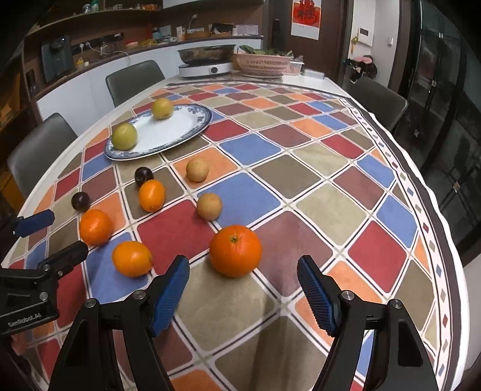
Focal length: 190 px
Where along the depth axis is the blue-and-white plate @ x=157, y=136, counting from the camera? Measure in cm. Its depth is about 28.4cm.
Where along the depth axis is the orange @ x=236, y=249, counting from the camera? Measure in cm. Its depth is about 12.7cm.
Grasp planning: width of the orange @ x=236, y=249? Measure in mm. Something like 38mm.
